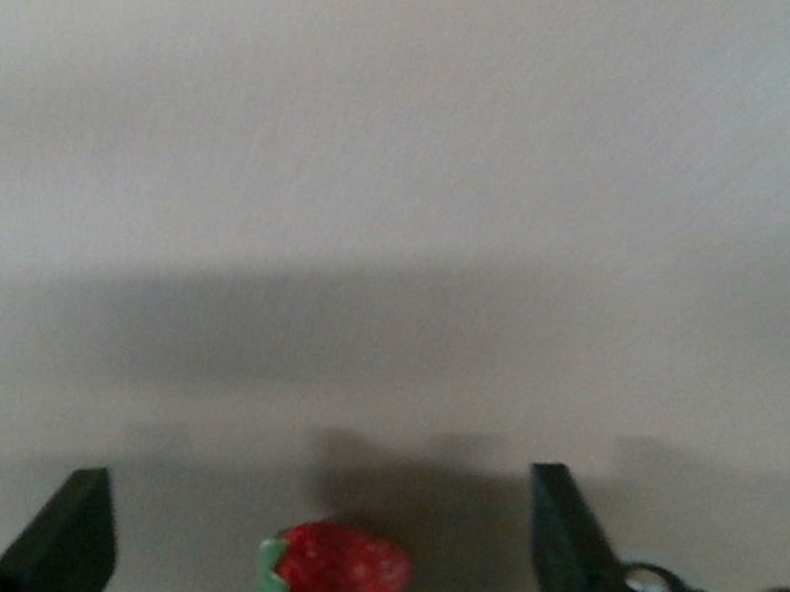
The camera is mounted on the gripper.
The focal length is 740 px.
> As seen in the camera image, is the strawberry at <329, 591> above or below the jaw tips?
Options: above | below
below
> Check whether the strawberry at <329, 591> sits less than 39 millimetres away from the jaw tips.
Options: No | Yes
Yes
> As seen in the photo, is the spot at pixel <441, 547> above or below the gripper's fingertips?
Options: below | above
below
